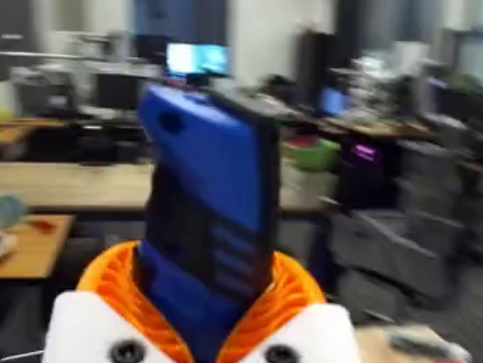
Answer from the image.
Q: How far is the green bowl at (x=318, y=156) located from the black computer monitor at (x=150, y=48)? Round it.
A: Approx. 325 centimetres.
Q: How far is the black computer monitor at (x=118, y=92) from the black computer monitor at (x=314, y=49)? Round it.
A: Approx. 186 centimetres.
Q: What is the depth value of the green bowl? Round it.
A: Approx. 186 centimetres.
